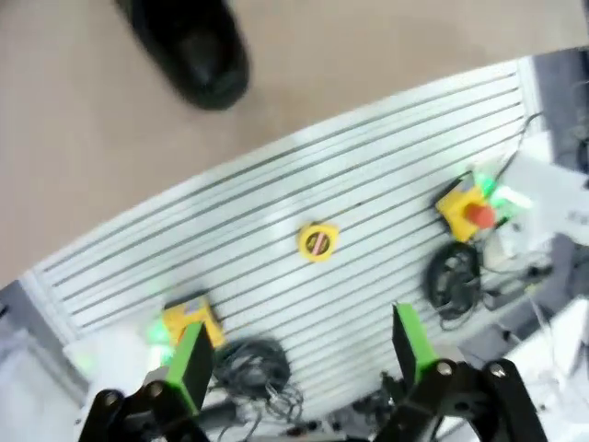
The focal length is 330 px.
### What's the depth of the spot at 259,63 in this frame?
306 millimeters

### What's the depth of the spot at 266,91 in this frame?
317 millimeters

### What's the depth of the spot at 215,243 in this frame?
503 millimeters

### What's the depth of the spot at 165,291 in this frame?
509 millimeters

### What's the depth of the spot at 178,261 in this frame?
499 millimeters

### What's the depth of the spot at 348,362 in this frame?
644 millimeters

